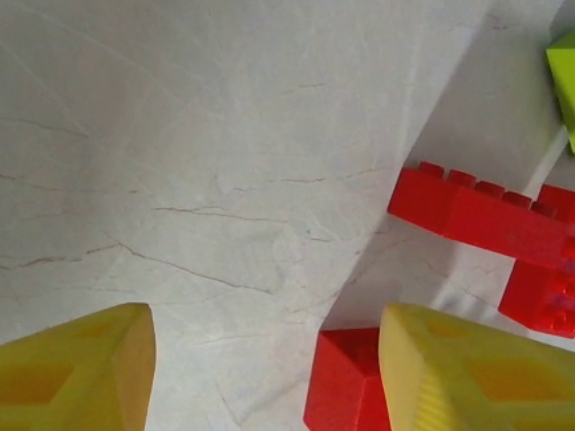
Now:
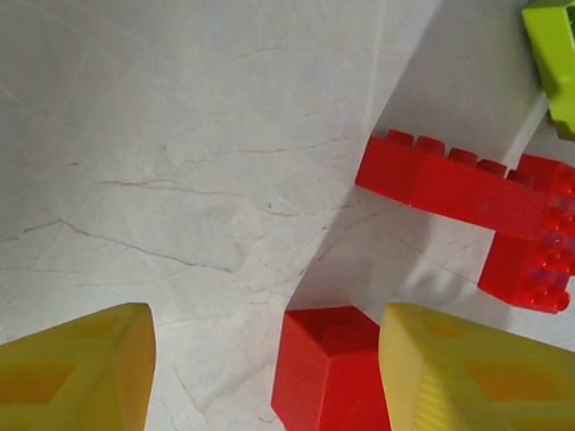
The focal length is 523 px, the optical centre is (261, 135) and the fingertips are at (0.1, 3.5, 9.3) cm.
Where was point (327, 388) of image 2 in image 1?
[362, 405]
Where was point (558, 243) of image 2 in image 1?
out of view
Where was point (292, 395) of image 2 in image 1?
[324, 411]
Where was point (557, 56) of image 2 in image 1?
out of view
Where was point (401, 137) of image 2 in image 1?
[432, 169]
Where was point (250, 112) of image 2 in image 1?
[294, 144]
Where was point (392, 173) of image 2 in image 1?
[422, 202]
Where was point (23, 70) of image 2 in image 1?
[92, 105]
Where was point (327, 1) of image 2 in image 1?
[367, 41]
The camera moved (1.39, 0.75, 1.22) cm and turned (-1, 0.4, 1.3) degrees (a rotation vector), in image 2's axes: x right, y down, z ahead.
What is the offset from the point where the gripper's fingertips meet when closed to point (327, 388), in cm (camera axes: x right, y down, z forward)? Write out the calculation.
In image 1: (362, 405)
Lens distortion: small
With the camera's turn undone = (362, 405) rotated by (1, -0.4, -1.3) degrees = (363, 391)
Disparity in x = 363 − 327 = 36 px
Pixels from centre = 363 − 261 = 102 px
Depth = (focal length × move right − pixels from centre × move ahead) / disparity = (523 × 1.39 − 102 × 1.22) / 36 = (726.97 − 124.44) / 36 = 602.53 / 36 = 16.7 cm
Right of the camera = (x − centre x) × depth / focal length = (327 − 261) × 16.7 / 523 = 2.1 cm
Down from the camera = (y − centre y) × depth / focal length = (388 − 135) × 16.7 / 523 = 8.1 cm
From the fingertips = (right, down, depth) − fingertips = (2.1, 8.1, 16.7) − (0.1, 3.5, 9.3) = (2.0, 4.6, 7.4) cm
Between the fingers? no
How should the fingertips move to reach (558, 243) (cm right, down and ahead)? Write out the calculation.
In image 1: out of view, so can't triangulate
Depth by eye ≈ 21.7 cm
Right of the camera = (x − centre x) × depth / focal length = (558 − 261) × 21.7 / 523 = 12.3 cm
Down from the camera = (y − centre y) × depth / focal length = (243 − 135) × 21.7 / 523 = 4.5 cm
From the fingertips = (right, down, depth) − fingertips = (12.3, 4.5, 21.7) − (0.1, 3.5, 9.3) = (12.2, 1.0, 12.4) cm
Between the fingers? no
